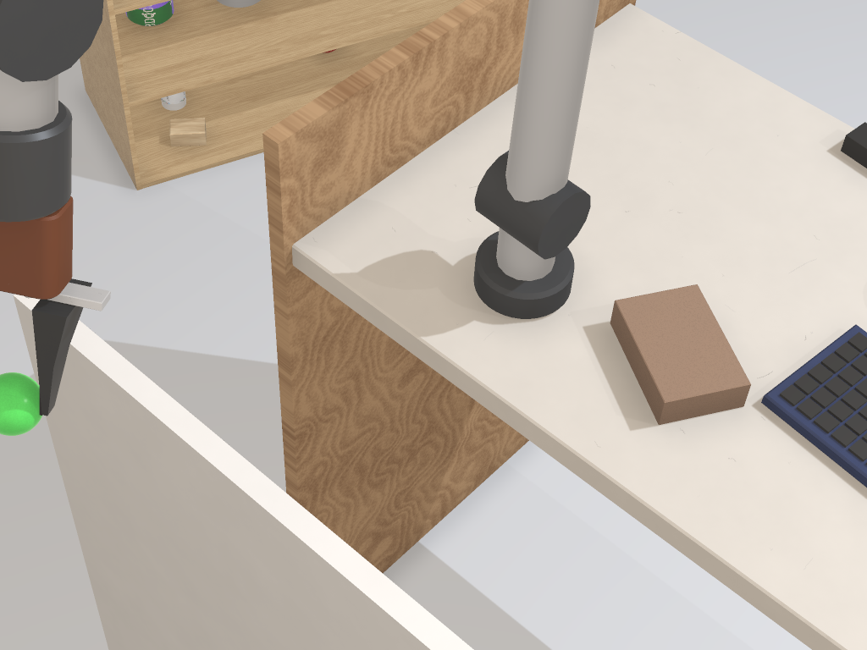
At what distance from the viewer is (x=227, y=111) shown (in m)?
2.65

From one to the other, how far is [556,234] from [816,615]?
1.258 feet

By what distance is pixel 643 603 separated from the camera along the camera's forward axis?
6.701ft

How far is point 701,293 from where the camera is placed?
1.33 metres

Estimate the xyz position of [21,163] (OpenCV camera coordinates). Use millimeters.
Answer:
(-223, -87, 797)

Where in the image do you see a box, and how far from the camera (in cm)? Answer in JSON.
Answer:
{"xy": [679, 354], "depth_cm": 128.8}

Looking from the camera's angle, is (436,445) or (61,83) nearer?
(436,445)

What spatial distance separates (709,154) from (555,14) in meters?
0.44

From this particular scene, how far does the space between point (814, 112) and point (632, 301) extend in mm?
379

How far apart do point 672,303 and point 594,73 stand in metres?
0.36

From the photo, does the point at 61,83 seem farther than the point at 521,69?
Yes

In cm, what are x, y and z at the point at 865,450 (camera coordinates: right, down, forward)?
(36.7, 10.7, 124.8)

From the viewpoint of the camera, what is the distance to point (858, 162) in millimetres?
1504

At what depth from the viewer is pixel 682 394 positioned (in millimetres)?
1258

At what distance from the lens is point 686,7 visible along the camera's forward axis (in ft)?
9.58

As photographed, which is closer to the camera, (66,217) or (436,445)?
(66,217)

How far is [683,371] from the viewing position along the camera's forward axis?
1275 millimetres

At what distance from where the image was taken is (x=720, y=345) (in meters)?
1.30
